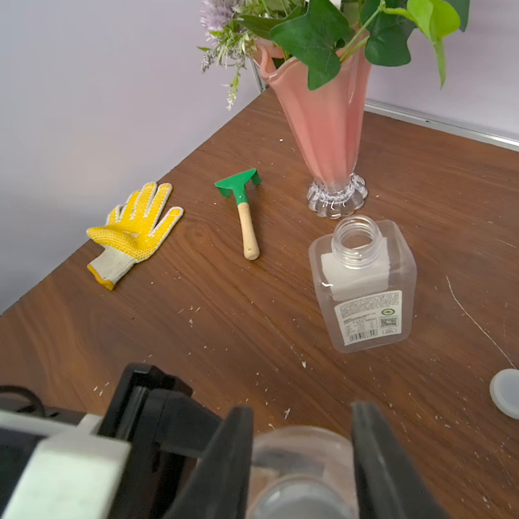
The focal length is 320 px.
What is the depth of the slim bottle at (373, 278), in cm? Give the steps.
Real size ~ 8.5 cm
Edge pixels: (315, 292), (415, 269)
Size in the image = sqrt((415 - 315)**2 + (292 - 269)**2) = 103 px
Distance from the camera = focal length * real size / size in the image = 320 * 8.5 / 103 = 26.4 cm
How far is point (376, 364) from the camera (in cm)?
35.7
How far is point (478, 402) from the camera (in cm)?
31.5
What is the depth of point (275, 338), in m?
0.398
